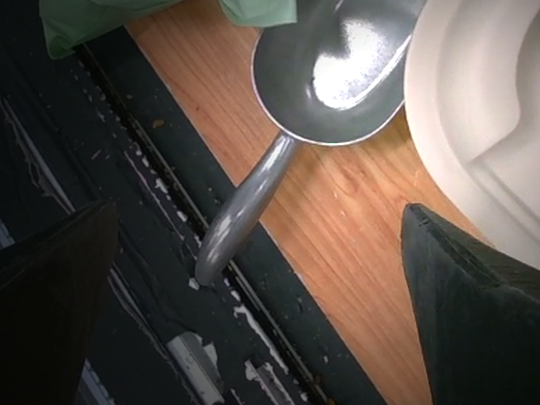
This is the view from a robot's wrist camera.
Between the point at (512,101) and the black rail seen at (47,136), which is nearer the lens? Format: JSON {"estimate": "point at (512,101)"}
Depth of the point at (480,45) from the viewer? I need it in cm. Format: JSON {"estimate_cm": 18}
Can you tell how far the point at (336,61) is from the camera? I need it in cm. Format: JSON {"estimate_cm": 29}
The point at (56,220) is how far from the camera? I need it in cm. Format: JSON {"estimate_cm": 37}
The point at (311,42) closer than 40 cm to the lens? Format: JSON {"estimate": true}
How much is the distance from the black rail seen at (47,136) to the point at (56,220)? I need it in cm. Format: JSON {"estimate_cm": 6}
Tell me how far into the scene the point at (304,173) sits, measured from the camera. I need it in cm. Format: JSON {"estimate_cm": 31}
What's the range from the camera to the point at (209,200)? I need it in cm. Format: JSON {"estimate_cm": 34}
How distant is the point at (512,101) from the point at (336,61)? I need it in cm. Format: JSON {"estimate_cm": 13}
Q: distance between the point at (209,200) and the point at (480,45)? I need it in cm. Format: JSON {"estimate_cm": 20}
